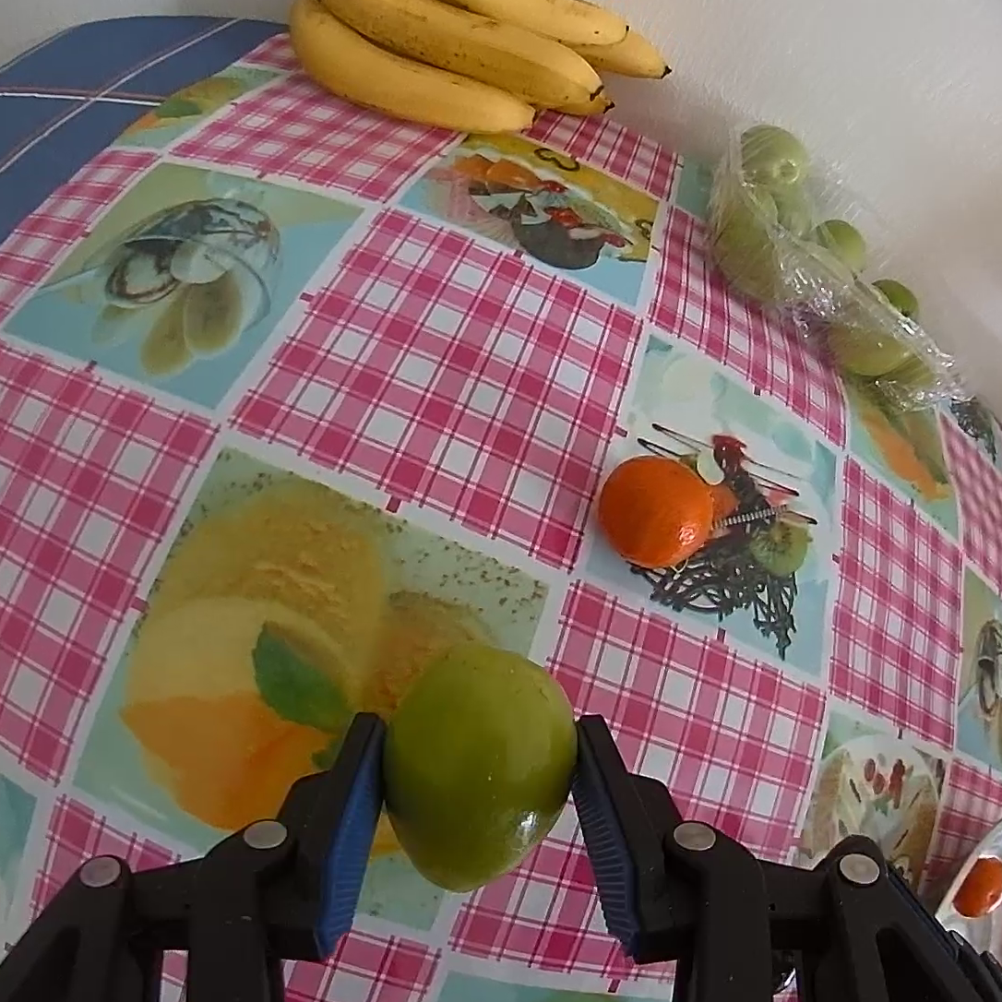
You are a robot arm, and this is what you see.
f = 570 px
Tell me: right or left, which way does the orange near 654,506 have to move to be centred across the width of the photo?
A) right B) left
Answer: B) left
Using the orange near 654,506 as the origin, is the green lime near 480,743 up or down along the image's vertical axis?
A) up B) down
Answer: B) down
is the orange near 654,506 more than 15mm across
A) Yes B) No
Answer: A) Yes
